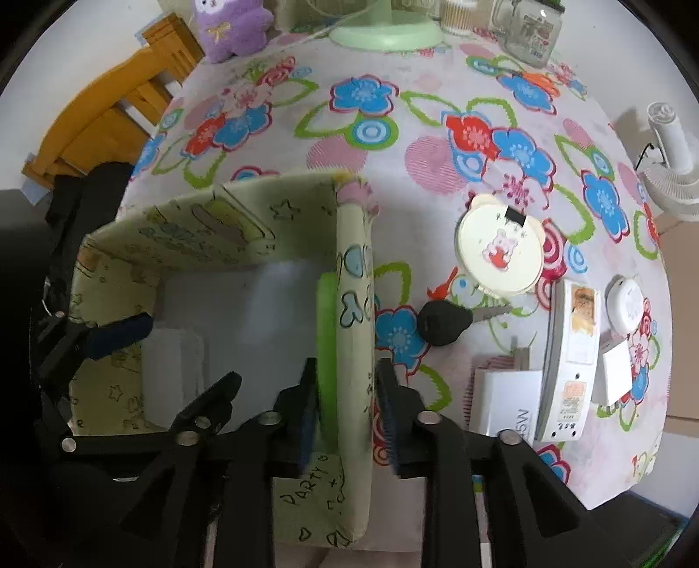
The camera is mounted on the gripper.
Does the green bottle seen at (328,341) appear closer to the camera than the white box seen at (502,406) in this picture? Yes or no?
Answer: yes
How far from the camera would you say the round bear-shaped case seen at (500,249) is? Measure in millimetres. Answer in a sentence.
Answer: The estimated depth of the round bear-shaped case seen at (500,249) from the camera is 171 millimetres.
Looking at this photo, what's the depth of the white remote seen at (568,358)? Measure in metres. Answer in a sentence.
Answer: In this image, the depth of the white remote seen at (568,358) is roughly 0.139 metres.
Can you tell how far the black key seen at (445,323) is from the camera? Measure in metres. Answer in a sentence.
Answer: In camera coordinates, the black key seen at (445,323) has a depth of 0.171 metres.
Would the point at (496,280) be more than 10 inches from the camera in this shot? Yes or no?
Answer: no
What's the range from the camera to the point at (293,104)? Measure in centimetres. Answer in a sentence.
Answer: Measured from the camera, the point at (293,104) is 23.4 centimetres away.
